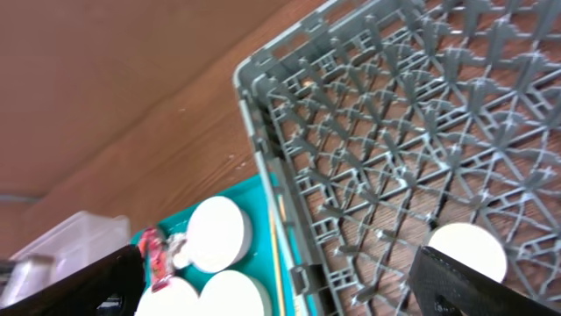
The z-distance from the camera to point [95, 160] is 816 millimetres.
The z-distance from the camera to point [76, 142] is 765 millimetres.
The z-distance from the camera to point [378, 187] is 391 millimetres.
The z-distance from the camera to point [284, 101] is 505 millimetres.
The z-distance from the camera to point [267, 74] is 487 millimetres.
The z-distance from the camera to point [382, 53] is 440 millimetres.
